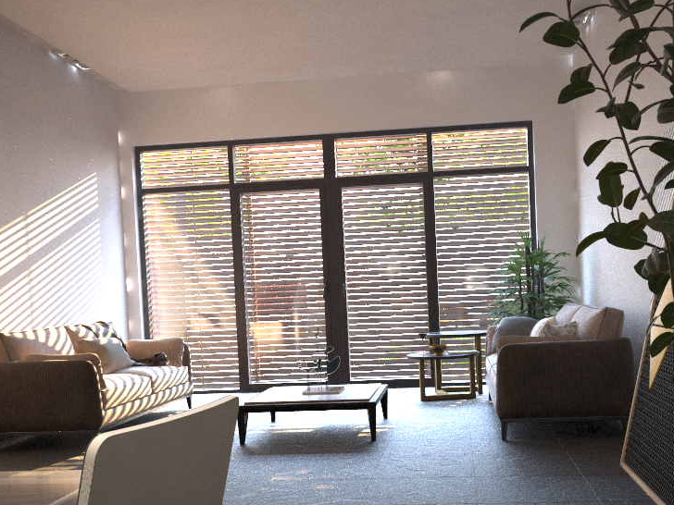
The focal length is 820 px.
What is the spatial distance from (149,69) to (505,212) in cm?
407

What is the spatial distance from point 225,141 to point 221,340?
231 cm

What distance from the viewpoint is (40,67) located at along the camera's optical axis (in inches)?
314

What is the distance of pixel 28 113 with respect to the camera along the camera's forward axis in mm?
7680

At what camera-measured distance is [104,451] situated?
1036 millimetres

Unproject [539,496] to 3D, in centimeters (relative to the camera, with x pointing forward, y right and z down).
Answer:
(409, 104, 125)

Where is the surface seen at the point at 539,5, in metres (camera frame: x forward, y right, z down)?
(6.98, 1.69, -2.05)

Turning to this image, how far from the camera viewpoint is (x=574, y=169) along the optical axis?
29.3ft

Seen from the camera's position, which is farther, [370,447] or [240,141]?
[240,141]

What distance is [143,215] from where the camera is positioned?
9.72 metres

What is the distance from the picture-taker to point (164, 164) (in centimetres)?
979

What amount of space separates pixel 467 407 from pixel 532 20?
4420mm

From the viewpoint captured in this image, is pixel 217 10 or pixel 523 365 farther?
pixel 217 10

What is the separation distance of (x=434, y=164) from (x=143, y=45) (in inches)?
134

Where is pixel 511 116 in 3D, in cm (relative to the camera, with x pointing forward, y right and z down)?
(907, 191, -148)

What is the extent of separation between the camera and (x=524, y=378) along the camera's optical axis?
5631mm

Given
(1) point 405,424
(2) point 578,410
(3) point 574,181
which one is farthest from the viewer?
(3) point 574,181

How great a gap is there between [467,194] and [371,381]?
2.37 metres

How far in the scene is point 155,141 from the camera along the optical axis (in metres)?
9.64

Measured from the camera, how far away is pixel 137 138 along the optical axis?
9.67 meters

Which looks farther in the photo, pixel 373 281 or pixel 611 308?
pixel 373 281

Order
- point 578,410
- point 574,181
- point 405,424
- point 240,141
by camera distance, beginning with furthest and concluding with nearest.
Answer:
point 240,141
point 574,181
point 405,424
point 578,410

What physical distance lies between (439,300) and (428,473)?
460 centimetres
